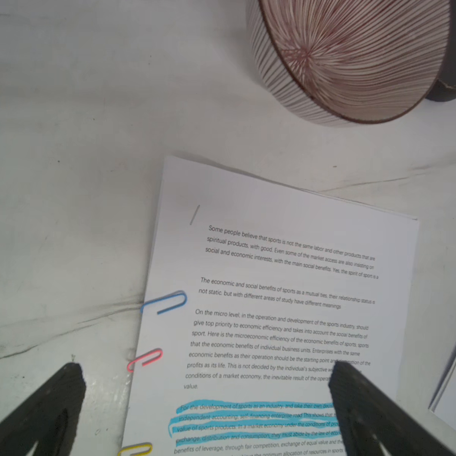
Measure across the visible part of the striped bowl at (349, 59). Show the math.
Real size ≈ 10.2 cm
Edges: (255, 62), (442, 62)
Apparent size = 442 − 255 = 187 px
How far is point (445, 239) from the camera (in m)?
0.22
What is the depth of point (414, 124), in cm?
20.9
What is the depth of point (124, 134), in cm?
14.9
